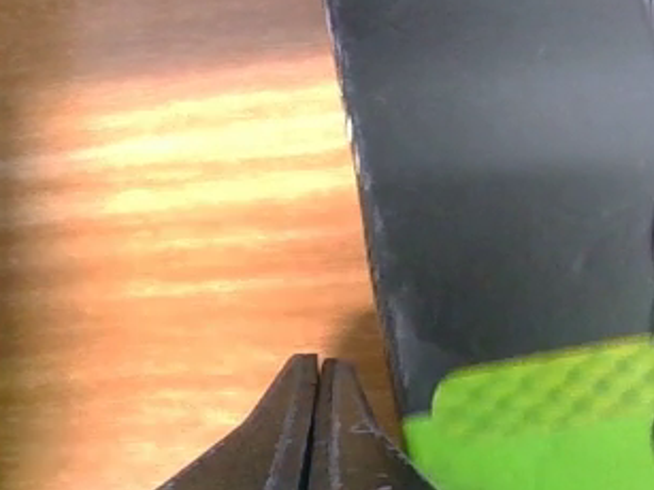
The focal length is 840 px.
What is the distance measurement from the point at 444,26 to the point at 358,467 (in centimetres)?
6.2

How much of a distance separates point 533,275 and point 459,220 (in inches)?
0.49

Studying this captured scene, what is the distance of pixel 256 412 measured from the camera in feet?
0.37

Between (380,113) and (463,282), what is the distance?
1.04 inches

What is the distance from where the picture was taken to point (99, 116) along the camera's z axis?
0.591 feet

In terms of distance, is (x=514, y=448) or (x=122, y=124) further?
(x=122, y=124)

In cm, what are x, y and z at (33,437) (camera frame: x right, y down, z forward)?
(-5.8, 3.8, 16.6)

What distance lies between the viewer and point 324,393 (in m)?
0.12

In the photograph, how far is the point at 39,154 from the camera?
18.0cm

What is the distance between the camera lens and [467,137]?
115mm

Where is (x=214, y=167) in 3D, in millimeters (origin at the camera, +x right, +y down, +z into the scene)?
(-23, -16, 175)

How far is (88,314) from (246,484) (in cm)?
9.3

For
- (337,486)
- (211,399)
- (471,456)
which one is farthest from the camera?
(211,399)

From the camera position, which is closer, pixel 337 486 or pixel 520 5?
pixel 337 486

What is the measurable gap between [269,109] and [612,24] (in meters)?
0.08

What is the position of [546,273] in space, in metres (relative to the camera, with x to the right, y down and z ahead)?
(0.029, 0.004, 0.109)

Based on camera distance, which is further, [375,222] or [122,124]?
[122,124]

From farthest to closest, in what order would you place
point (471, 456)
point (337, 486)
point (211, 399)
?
point (211, 399) → point (471, 456) → point (337, 486)

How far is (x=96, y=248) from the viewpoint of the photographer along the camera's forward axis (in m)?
0.17

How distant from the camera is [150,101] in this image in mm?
180

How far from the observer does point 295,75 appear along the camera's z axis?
6.97 inches

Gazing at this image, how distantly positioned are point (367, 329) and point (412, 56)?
6.3 cm

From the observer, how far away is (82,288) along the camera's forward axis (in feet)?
0.56
